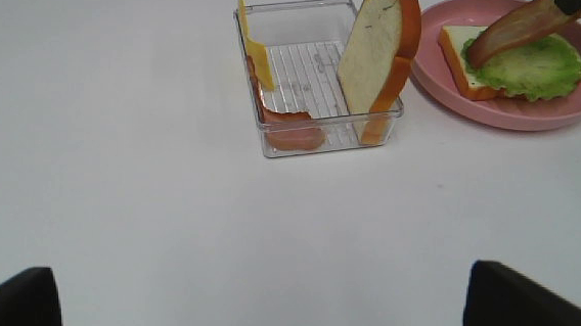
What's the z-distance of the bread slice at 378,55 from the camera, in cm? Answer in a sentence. From the lens, the bread slice at 378,55 is about 44.8 centimeters away.
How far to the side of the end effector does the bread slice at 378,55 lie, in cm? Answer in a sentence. Measured left/right from the fingertips, the bread slice at 378,55 sits 10.8 centimeters to the right.
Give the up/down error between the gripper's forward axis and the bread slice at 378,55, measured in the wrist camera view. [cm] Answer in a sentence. Seen from the wrist camera, the bread slice at 378,55 sits off the gripper axis vertically, at 0.5 centimeters up.
